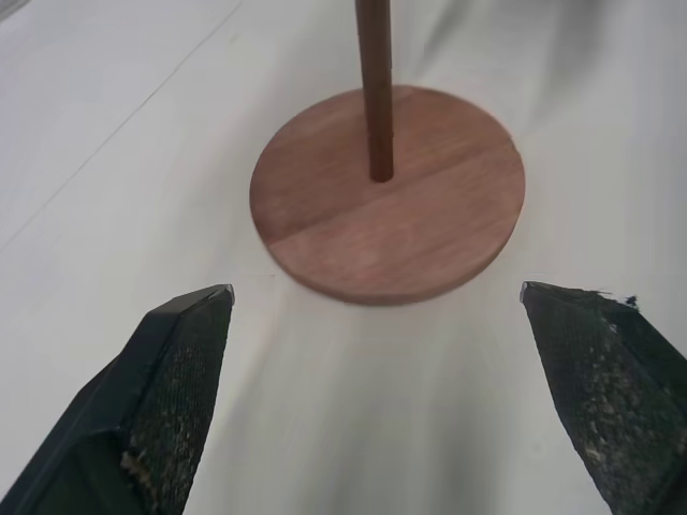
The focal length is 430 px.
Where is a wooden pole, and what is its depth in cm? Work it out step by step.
Position in the image: (378, 107)
Edges: (364, 91), (391, 90)
Apparent span = sqrt((391 - 364)^2 + (91 - 90)^2) = 27 px
Physical span ≈ 1.1 cm
Distance from the camera = focal length * physical span / apparent span = 430 * 1.1 / 27 = 17.5 cm
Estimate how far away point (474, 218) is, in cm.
20.0
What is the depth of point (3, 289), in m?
0.235
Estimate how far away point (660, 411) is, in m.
0.060
